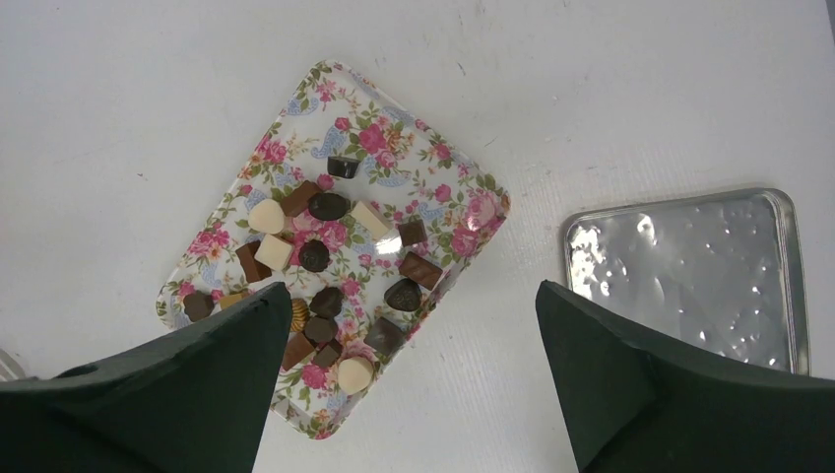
Input: Putting the chocolate near column 314, row 255 into the spot the silver lid near column 689, row 266 currently occupies means moving it which way in the image, left or right?
a: left
b: right
Output: b: right
Input: From which side should air be blown at the silver lid near column 689, row 266 to move it away from the photo's middle, left or right?
a: left
b: right
Output: a: left
